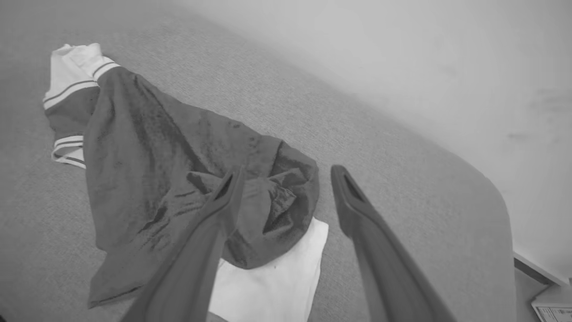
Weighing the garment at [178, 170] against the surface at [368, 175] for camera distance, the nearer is the garment at [178, 170].
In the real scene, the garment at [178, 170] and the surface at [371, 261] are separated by 23.9 centimetres, point to point.
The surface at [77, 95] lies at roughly 26.8 centimetres from the camera.
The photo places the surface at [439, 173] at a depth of 36.0 centimetres.
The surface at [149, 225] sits 21.4 centimetres from the camera.
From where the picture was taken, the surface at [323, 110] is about 37.5 centimetres away.
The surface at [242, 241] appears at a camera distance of 19.5 centimetres.
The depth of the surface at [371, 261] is 6.5 centimetres.
